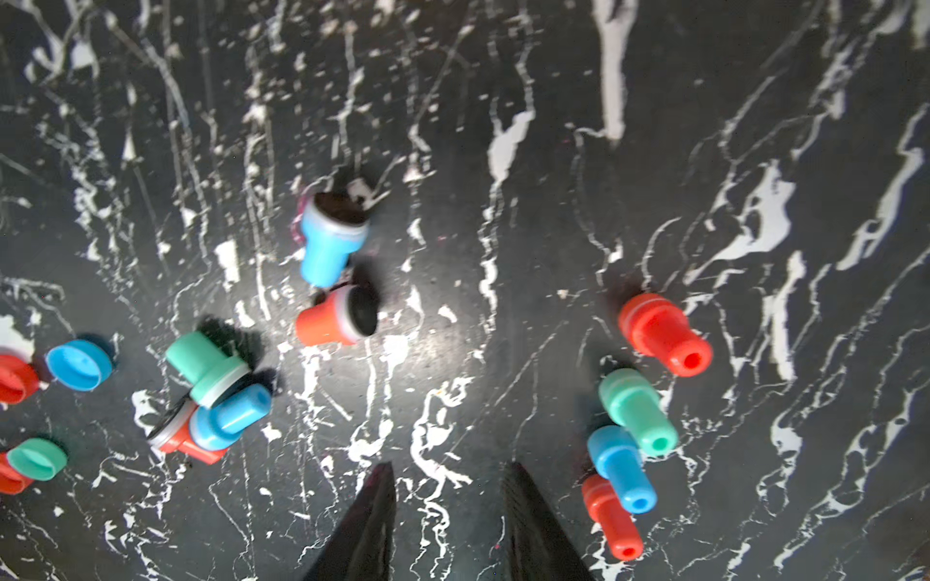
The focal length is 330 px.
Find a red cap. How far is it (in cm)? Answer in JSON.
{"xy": [660, 335], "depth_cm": 14.6}
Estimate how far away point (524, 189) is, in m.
0.15
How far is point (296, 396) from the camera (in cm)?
19.1
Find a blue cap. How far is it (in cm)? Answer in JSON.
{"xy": [79, 364], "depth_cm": 18.0}
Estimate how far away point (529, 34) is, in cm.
12.7
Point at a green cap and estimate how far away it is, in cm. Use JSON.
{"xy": [627, 394], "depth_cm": 16.9}
